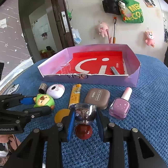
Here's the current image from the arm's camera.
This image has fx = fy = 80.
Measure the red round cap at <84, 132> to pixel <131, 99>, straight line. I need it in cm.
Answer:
12.2cm
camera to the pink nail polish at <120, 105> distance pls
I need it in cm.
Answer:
12.4cm
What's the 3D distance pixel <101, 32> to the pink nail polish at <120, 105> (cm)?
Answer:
113.2cm
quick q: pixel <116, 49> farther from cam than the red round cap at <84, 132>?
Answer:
yes
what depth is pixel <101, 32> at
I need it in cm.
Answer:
92.8cm
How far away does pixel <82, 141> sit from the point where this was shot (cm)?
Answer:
10.4cm
